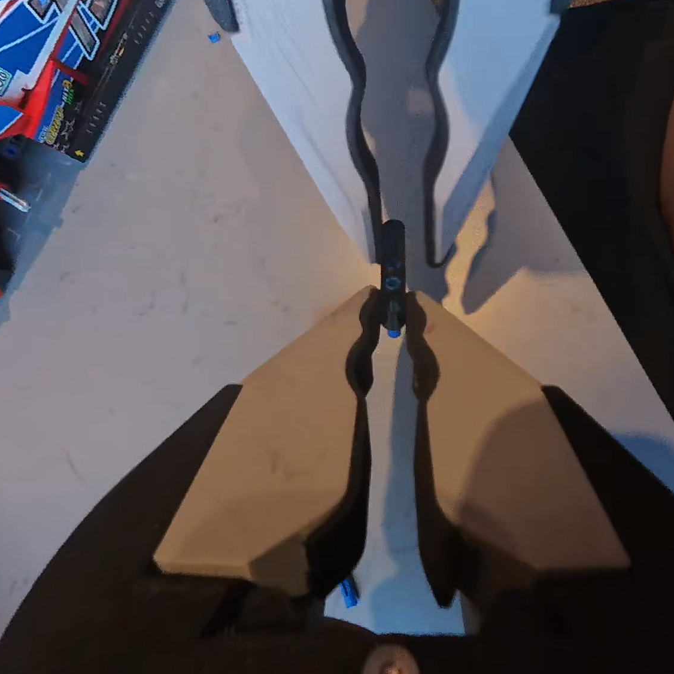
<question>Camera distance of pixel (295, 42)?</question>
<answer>0.102 m</answer>
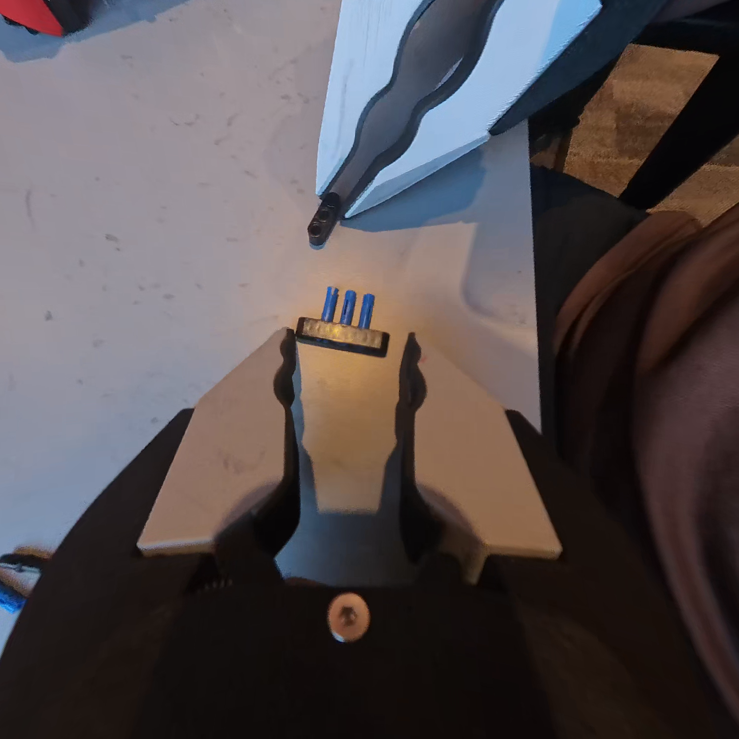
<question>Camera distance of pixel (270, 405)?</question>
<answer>0.092 m</answer>
